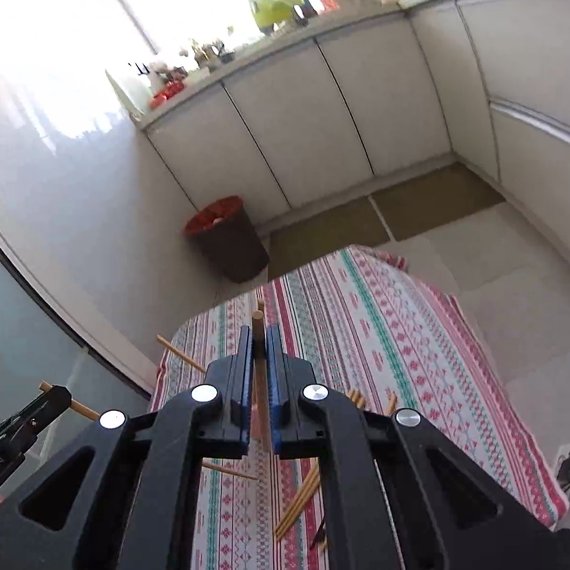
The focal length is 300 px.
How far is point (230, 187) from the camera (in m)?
1.285
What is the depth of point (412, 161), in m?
1.132
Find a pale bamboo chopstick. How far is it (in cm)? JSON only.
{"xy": [188, 360], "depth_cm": 40.6}
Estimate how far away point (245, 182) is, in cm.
126.6
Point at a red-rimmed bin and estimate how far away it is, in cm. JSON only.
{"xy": [221, 230], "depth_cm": 110.1}
